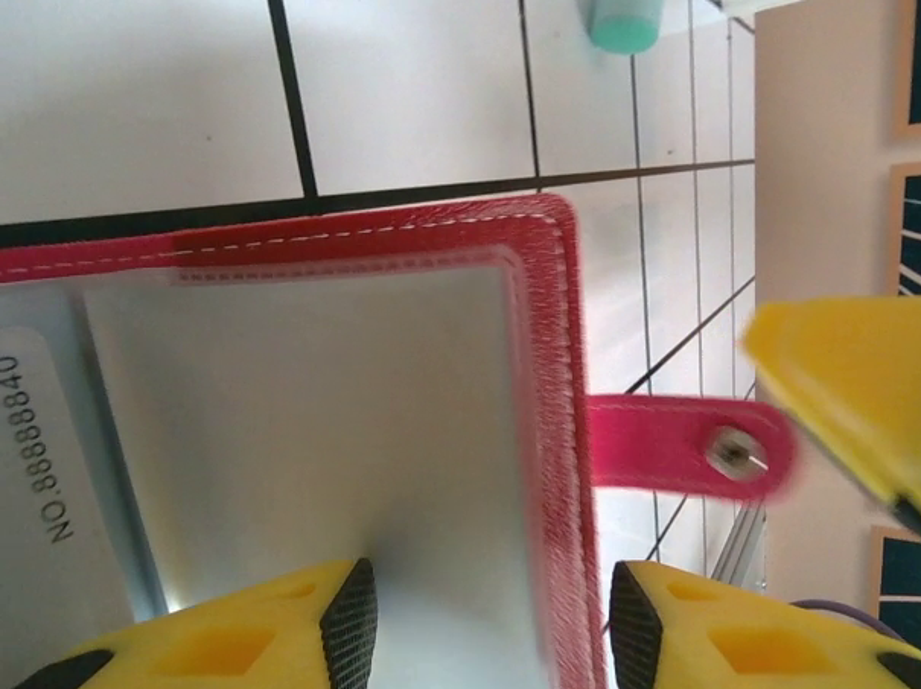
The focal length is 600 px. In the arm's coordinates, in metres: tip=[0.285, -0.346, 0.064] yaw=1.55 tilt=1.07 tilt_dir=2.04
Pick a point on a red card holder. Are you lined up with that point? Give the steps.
Red card holder: at (320, 441)
Where the gripper would land if lowered straight down: (493, 587)
Error right in the picture ≈ -0.016 m
Error up in the picture ≈ 0.024 m
Picture right, in the arm's axes = (cos(yaw), sin(yaw)) = (cos(1.55), sin(1.55)) = (0.021, 1.000)
Picture up, in the arm's axes = (-sin(yaw), cos(yaw)) = (-1.000, 0.021)
Move = error right × picture right + error up × picture up = -0.016 × (0.021, 1.000) + 0.024 × (-1.000, 0.021) = (-0.024, -0.015) m
Target = tip + move = (0.285, -0.346) + (-0.024, -0.015) = (0.261, -0.361) m
Distance to move = √((-0.024)² + (-0.015)²) = 0.028 m
Lined up (within 0.02 m)? 0.028 ≥ 0.02, so no
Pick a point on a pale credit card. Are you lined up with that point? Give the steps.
Pale credit card: at (54, 458)
Where the gripper would land if lowered straight down: (493, 587)
Error right in the picture ≈ -0.039 m
Error up in the picture ≈ 0.021 m
Picture right, in the arm's axes = (cos(yaw), sin(yaw)) = (cos(1.55), sin(1.55)) = (0.021, 1.000)
Picture up, in the arm's axes = (-sin(yaw), cos(yaw)) = (-1.000, 0.021)
Move = error right × picture right + error up × picture up = -0.039 × (0.021, 1.000) + 0.021 × (-1.000, 0.021) = (-0.022, -0.039) m
Target = tip + move = (0.285, -0.346) + (-0.022, -0.039) = (0.263, -0.385) m
Distance to move = √((-0.022)² + (-0.039)²) = 0.045 m
Lined up (within 0.02 m)? 0.045 ≥ 0.02, so no
